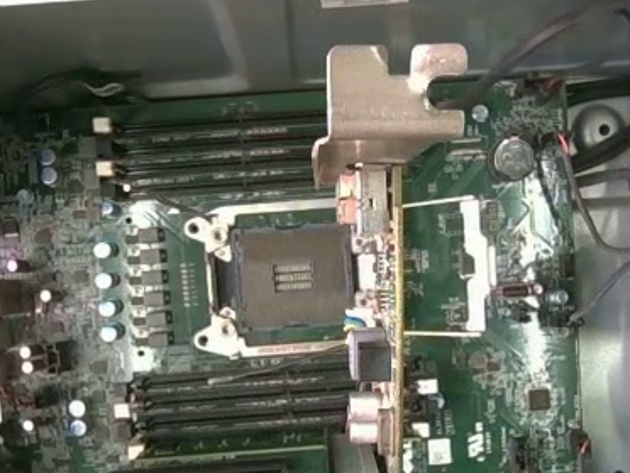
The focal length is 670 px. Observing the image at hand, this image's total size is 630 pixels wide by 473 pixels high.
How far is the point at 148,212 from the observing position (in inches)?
13.14

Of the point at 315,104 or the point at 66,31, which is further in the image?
the point at 315,104

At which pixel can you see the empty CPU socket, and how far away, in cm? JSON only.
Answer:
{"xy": [278, 280], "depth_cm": 33.2}

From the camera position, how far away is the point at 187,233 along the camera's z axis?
33.3cm

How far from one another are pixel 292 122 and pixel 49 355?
0.539 feet

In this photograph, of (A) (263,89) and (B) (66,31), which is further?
(A) (263,89)

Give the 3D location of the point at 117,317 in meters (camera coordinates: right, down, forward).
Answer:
(-0.099, 0.041, 0.333)

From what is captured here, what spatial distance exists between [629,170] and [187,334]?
0.807 ft

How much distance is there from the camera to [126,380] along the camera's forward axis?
0.331 meters

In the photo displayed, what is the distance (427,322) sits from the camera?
334 mm

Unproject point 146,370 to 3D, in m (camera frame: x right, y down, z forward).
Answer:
(-0.085, 0.067, 0.332)

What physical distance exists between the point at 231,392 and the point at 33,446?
0.105 meters

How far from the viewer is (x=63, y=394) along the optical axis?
0.331 metres

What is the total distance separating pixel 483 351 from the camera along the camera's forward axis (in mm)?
333

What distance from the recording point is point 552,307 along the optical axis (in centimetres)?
33.3

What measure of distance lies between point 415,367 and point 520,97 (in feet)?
0.474

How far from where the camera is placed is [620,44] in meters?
0.291

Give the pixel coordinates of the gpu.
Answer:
[393,326]
